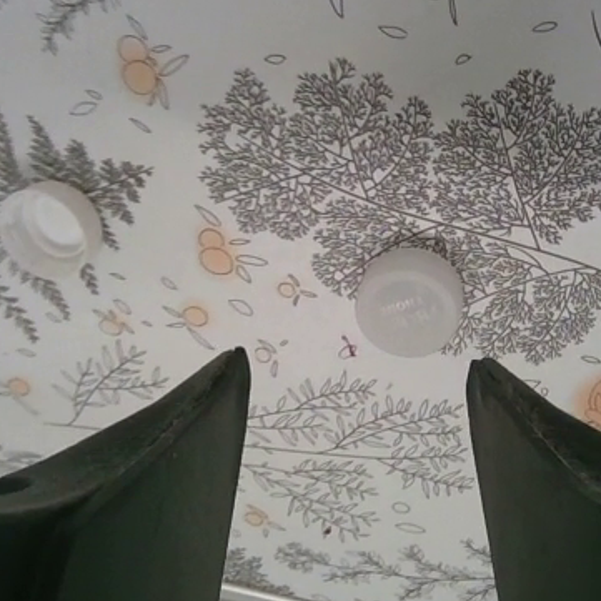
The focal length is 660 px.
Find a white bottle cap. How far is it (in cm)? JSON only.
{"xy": [412, 293], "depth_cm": 19.3}
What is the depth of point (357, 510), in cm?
25.6
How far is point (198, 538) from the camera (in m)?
0.10
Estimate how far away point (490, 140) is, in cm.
17.9
